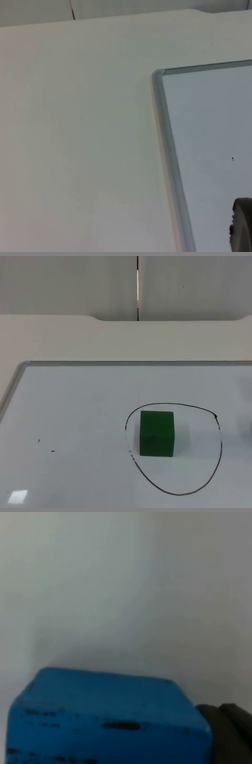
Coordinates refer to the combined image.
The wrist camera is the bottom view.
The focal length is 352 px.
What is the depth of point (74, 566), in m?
0.135
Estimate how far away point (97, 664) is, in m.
0.137
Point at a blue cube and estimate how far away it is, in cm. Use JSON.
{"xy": [108, 718], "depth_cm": 9.2}
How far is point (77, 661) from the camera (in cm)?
13.8
